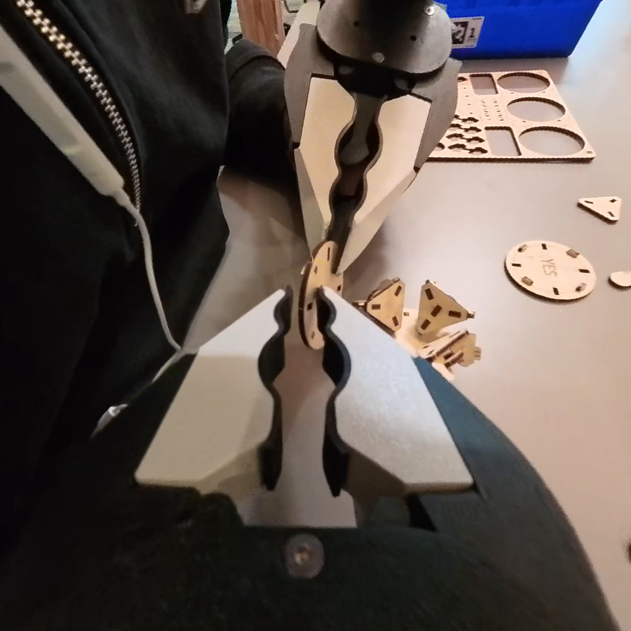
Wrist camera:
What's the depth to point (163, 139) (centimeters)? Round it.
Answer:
19 centimeters
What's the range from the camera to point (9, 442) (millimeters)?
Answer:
142 millimeters
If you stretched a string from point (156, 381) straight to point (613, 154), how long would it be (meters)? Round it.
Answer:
0.40 meters
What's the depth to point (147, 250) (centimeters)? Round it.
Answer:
18 centimeters
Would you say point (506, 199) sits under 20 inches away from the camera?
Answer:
yes
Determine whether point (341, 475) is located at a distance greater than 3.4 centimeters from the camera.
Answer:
yes
